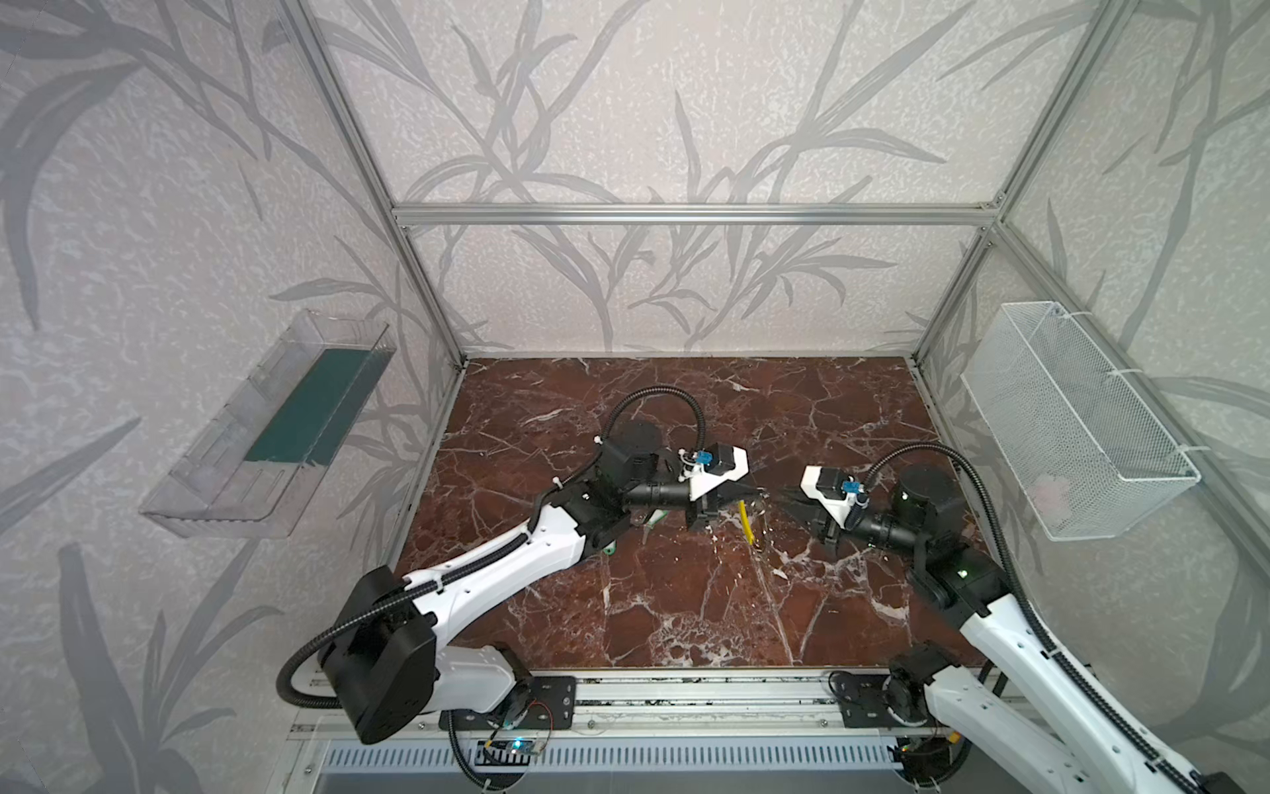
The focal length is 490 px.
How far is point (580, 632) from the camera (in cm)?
82.5
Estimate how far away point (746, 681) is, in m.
0.788
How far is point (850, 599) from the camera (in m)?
0.860
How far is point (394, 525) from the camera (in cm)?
100.1
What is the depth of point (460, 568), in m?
0.465
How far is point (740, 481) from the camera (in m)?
0.594
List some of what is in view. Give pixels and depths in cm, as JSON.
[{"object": "aluminium base rail", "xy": [772, 703], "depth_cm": 76.9}, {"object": "green led circuit board", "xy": [520, 746], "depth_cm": 72.1}, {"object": "slotted grey cable duct", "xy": [334, 759], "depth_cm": 71.2}]
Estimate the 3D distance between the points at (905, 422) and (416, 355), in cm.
112.0
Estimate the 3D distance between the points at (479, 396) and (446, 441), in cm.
13.2
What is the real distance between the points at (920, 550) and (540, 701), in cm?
59.6
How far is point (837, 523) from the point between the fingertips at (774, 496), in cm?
10.2
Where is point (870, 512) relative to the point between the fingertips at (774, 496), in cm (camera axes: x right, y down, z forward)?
10.5, 0.5, -7.6
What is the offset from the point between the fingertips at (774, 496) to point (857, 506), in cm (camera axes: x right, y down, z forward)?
7.4, -1.1, -11.3
